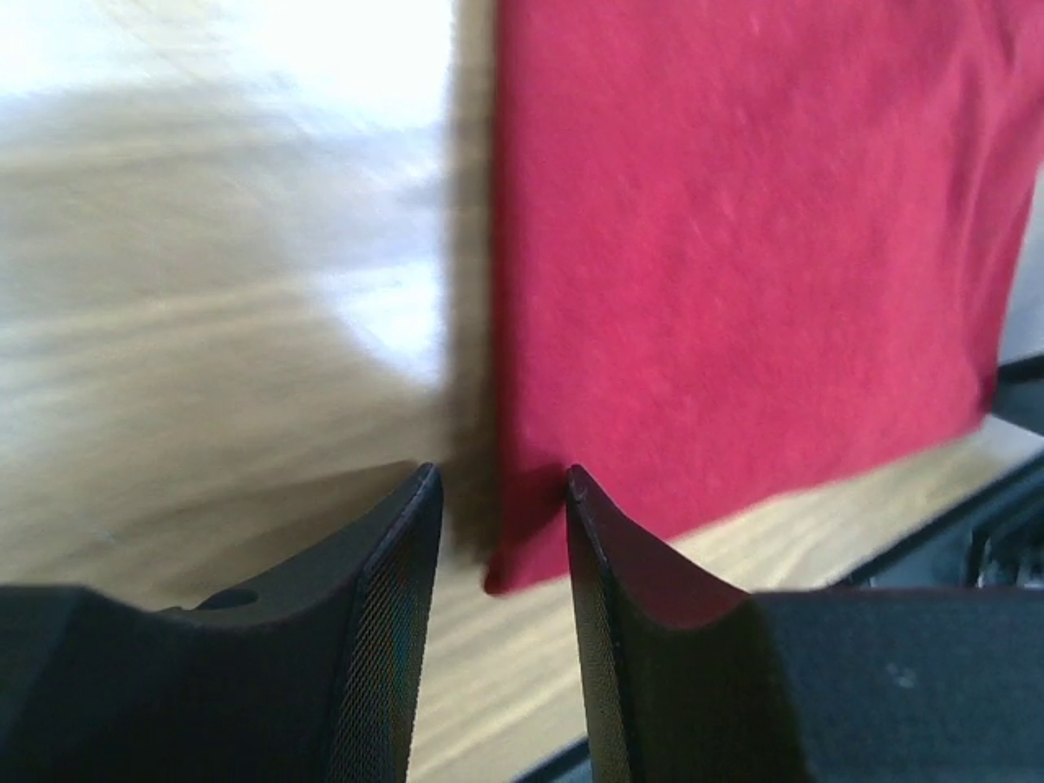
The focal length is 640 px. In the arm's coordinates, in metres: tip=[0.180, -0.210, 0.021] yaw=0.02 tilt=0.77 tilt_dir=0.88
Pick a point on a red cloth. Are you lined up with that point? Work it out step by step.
Red cloth: pixel (762, 204)
Spot straight below the gripper: (477, 464)
Error right in the picture ≈ 0.092 m
Error up in the picture ≈ 0.060 m
Picture right, in the arm's axes = (cos(yaw), sin(yaw)) = (cos(0.02), sin(0.02)) = (1.000, 0.020)
Picture up, in the arm's axes = (-sin(yaw), cos(yaw)) = (-0.020, 1.000)
Move = error right × picture right + error up × picture up = 0.092 × (1.000, 0.020) + 0.060 × (-0.020, 1.000) = (0.091, 0.062) m
Target = tip + move = (0.180, -0.210) + (0.091, 0.062) = (0.271, -0.148) m
Distance to move = √(0.091² + 0.062²) = 0.110 m
Lined up (within 0.02 m)? 0.110 ≥ 0.02, so no
